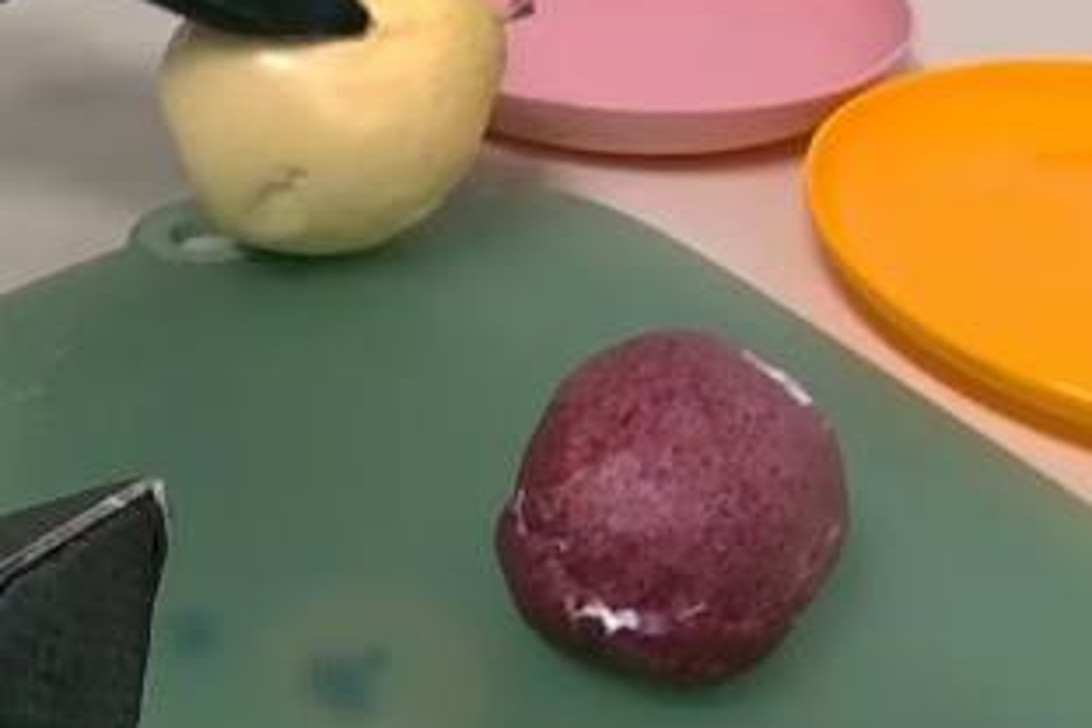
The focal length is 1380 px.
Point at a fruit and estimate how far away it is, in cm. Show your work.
Pixel: (316, 145)
Endpoints: (170, 52), (472, 152)
Size in the image = √((472 − 170)² + (152 − 52)²) = 318 px
True size ≈ 7.2 cm
Distance from the camera = focal length × true size ÷ size in the image = 1380 × 7.2 ÷ 318 = 31.2 cm
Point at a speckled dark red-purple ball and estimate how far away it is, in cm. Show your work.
Pixel: (677, 519)
Endpoints: (616, 666), (743, 350)
Size in the image = √((743 − 616)² + (666 − 350)²) = 341 px
True size ≈ 5.8 cm
Distance from the camera = focal length × true size ÷ size in the image = 1380 × 5.8 ÷ 341 = 23.5 cm
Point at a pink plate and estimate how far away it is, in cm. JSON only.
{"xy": [698, 29], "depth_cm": 47.6}
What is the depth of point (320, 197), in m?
0.313
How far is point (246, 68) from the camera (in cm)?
30.2
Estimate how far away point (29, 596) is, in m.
0.076
